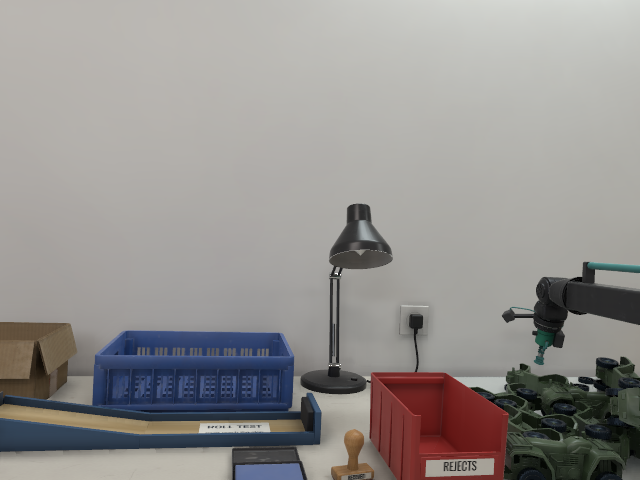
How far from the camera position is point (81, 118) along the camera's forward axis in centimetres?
131.7

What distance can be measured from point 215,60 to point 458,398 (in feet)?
3.389

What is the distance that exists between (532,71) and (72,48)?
4.208ft

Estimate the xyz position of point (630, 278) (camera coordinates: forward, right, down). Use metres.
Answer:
(1.586, 0.960, 0.119)

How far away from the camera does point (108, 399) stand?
1.018 meters

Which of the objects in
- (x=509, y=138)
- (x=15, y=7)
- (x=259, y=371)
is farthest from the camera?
(x=509, y=138)

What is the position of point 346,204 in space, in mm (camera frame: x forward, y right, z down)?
(1435, 74, -99)

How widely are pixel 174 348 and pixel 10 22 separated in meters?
0.924

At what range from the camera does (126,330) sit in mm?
1278

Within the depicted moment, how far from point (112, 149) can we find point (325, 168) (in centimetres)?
56.3

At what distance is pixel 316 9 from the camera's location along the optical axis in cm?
141.5

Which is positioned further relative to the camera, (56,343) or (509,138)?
(509,138)

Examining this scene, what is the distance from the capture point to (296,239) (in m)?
1.412

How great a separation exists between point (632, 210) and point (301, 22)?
3.770ft

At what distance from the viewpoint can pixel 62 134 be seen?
51.58 inches

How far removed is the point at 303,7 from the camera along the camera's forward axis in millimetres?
1409

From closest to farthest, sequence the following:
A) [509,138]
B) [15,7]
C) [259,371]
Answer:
[259,371], [15,7], [509,138]

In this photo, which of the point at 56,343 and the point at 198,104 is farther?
the point at 198,104

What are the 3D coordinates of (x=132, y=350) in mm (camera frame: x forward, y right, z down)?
(1274, -466, 275)

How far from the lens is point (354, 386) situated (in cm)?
124.8

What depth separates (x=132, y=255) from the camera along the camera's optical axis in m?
1.341

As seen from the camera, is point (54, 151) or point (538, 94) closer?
point (54, 151)

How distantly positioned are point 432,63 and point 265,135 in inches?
20.74
